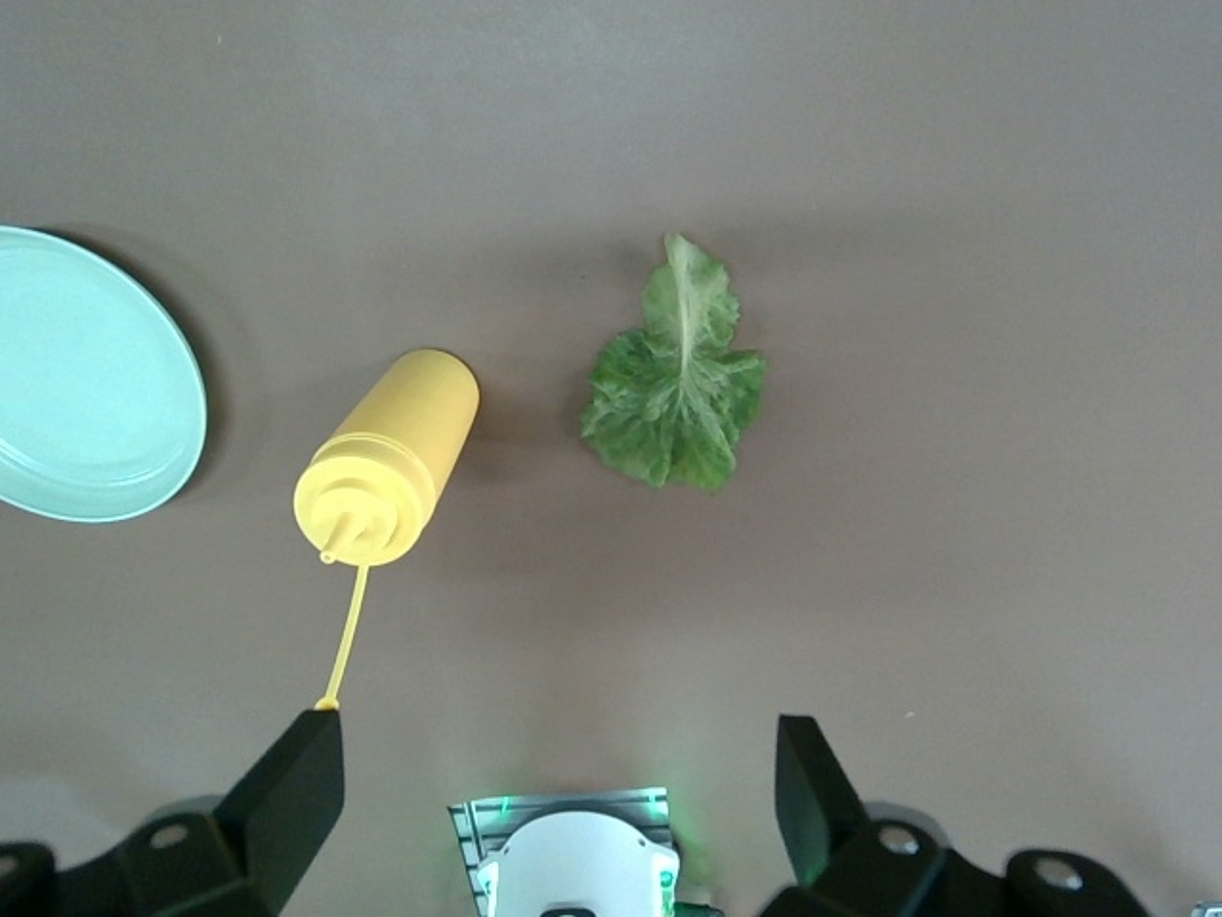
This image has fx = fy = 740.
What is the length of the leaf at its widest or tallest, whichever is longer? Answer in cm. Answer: 15.1 centimeters
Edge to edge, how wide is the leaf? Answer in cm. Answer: 10.6 centimeters
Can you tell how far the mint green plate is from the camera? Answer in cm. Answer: 49.7 centimeters
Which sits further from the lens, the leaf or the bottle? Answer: The leaf
